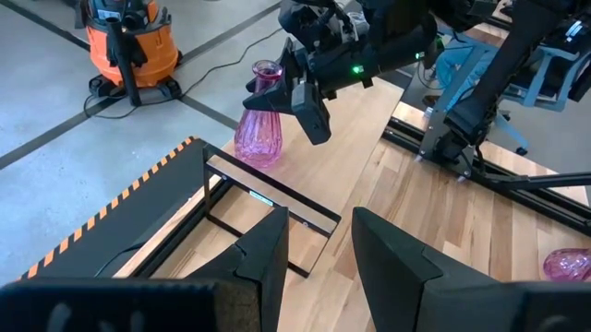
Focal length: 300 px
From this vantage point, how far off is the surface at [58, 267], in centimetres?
118.0
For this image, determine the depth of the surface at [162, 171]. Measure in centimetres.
155.1
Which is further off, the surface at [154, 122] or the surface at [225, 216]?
surface at [154, 122]
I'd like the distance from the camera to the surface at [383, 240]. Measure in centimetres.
7.8
